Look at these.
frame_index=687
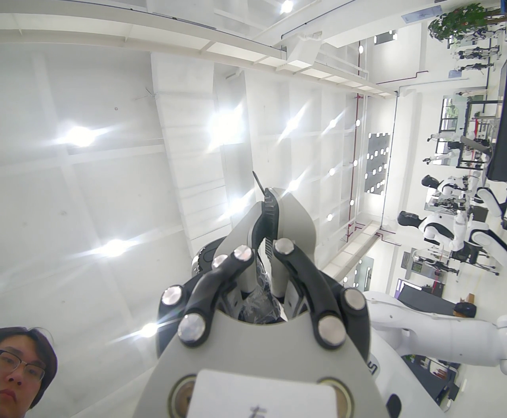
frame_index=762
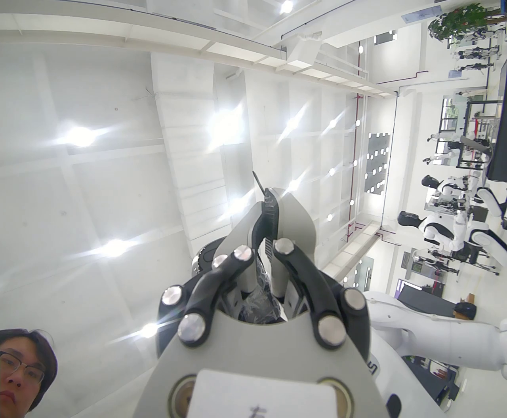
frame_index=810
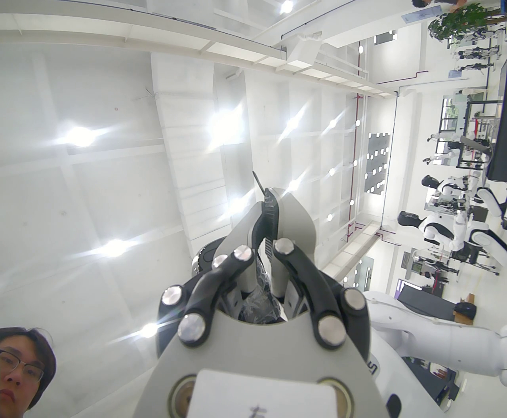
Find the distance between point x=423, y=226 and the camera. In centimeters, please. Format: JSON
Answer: {"value_cm": 212}
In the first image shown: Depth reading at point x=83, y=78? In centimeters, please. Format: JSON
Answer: {"value_cm": 318}
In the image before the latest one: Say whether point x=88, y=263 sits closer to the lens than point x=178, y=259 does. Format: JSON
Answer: {"value": true}
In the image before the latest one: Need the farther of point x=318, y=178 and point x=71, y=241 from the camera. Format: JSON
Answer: {"value": "point x=318, y=178"}
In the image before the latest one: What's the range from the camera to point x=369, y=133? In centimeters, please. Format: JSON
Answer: {"value_cm": 1030}
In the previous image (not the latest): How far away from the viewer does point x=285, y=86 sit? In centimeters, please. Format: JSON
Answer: {"value_cm": 624}
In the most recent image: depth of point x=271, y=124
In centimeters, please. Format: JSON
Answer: {"value_cm": 606}
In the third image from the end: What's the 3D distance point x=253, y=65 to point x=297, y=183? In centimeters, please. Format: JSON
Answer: {"value_cm": 414}
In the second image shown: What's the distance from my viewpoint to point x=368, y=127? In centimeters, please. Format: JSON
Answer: {"value_cm": 1029}
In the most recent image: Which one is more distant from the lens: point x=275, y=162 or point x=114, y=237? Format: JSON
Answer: {"value": "point x=275, y=162"}
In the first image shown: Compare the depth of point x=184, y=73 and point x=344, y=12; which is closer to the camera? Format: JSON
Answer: {"value": "point x=184, y=73"}
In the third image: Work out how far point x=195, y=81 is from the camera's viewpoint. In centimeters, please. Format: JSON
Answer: {"value_cm": 420}
